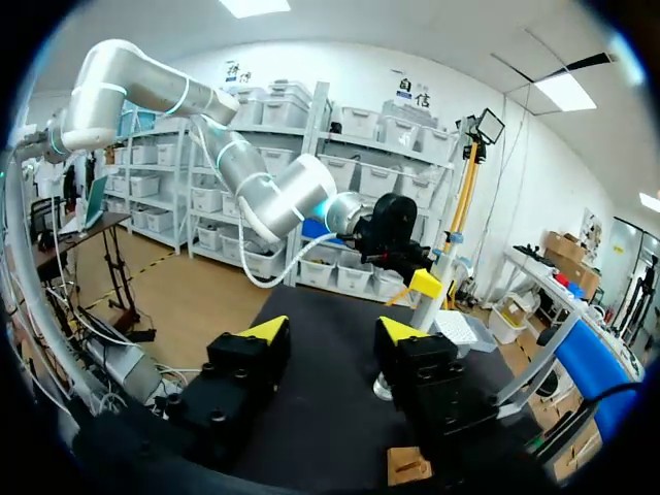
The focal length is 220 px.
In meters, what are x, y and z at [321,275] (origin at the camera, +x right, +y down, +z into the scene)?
(-0.114, 0.297, 1.857)

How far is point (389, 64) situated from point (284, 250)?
2.23 meters

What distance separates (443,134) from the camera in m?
1.40

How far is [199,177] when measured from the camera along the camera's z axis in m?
2.16

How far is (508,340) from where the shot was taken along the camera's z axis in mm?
1477

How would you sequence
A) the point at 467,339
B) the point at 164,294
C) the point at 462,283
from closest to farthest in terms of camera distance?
the point at 467,339, the point at 164,294, the point at 462,283

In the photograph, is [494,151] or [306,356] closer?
[306,356]

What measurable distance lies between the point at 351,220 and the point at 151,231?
288.5 cm

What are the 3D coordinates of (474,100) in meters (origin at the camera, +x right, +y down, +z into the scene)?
(1.574, -1.578, 1.674)

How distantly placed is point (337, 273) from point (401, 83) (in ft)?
6.74

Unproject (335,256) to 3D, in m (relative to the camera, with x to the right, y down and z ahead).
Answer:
(0.011, 0.144, 2.105)

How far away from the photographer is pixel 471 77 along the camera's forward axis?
157.9cm

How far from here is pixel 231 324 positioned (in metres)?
1.34

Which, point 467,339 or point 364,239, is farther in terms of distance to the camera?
point 467,339

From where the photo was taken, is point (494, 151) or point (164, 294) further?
point (494, 151)

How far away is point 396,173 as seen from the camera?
146.6cm

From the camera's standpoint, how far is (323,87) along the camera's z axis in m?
1.39

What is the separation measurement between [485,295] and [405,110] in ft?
7.79

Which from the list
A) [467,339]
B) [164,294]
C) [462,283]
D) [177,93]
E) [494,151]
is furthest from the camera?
[462,283]

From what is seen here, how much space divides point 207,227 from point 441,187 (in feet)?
7.93

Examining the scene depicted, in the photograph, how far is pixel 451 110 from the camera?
5.791 feet

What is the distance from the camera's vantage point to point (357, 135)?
1.50m

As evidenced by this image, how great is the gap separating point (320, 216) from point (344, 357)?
0.30 meters
